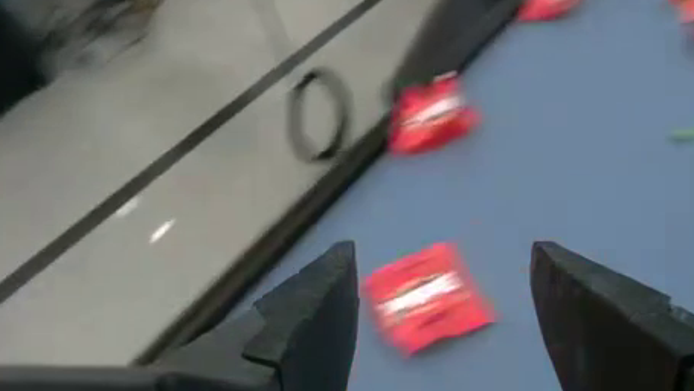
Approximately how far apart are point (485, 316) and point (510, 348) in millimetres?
27

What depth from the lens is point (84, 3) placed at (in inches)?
99.14

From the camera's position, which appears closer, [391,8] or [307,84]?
[307,84]

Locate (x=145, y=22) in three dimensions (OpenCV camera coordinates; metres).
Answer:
(-0.949, -0.824, 2.436)

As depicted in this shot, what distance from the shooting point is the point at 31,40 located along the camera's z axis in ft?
7.384

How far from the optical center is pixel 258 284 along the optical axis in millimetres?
402

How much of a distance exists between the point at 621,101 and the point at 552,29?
0.445 feet

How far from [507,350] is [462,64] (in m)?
0.315

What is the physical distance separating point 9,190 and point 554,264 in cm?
210.7

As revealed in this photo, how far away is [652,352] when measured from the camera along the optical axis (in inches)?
2.35

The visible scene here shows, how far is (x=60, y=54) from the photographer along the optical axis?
2.363 meters

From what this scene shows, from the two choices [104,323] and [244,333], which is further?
[104,323]

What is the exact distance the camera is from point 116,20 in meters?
2.479

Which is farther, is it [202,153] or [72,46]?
[72,46]

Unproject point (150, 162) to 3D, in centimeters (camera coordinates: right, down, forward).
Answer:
(-68.1, -11.6, 180.3)

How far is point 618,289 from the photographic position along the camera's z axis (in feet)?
0.246

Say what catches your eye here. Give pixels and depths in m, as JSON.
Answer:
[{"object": "red candy", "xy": [427, 295], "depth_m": 0.359}]

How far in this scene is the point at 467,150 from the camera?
45.5 cm
